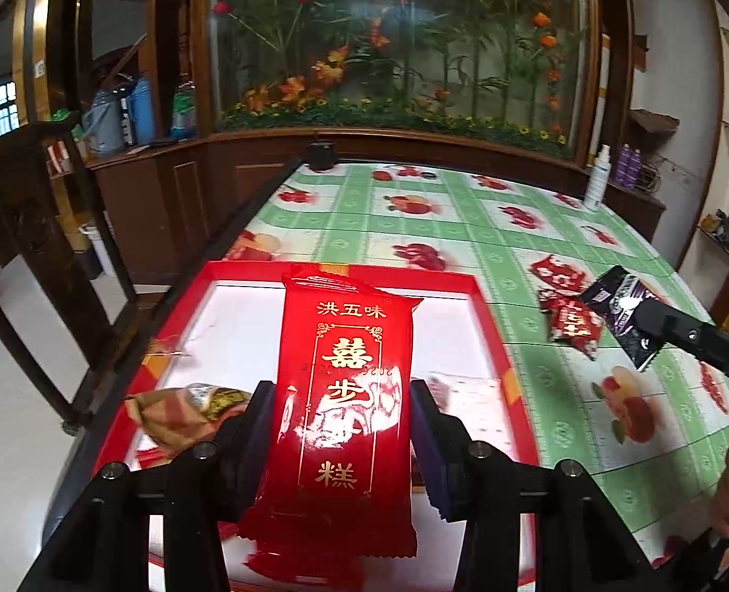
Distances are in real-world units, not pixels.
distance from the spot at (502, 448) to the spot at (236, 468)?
172mm
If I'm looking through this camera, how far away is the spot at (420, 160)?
1301mm
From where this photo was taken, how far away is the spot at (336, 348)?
119mm
